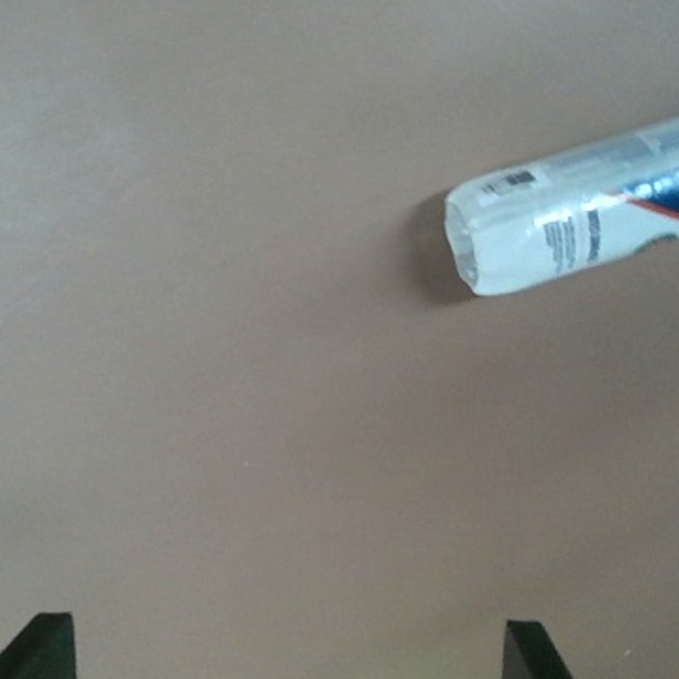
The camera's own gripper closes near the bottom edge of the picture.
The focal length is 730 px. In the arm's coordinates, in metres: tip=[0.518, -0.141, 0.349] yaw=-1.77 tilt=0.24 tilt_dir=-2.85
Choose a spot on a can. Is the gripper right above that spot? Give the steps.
Can: at (533, 222)
Going straight down, the gripper lands at: (260, 324)
Error right in the image ≈ 0.163 m
Error up in the image ≈ 0.070 m
Image right, in the arm's axes = (cos(yaw), sin(yaw)) = (cos(-1.77), sin(-1.77)) = (-0.198, -0.980)
Image up, in the arm's axes = (-sin(yaw), cos(yaw)) = (0.980, -0.198)
Move = error right · image right + error up · image up = 0.163 · (-0.198, -0.980) + 0.070 · (0.980, -0.198) = (0.036, -0.174) m
New position = tip + move = (0.518, -0.141) + (0.036, -0.174) = (0.554, -0.315) m
Distance to move = √(0.036² + (-0.174)²) = 0.178 m
Lined up (within 0.02 m)? 0.178 ≥ 0.02, so no
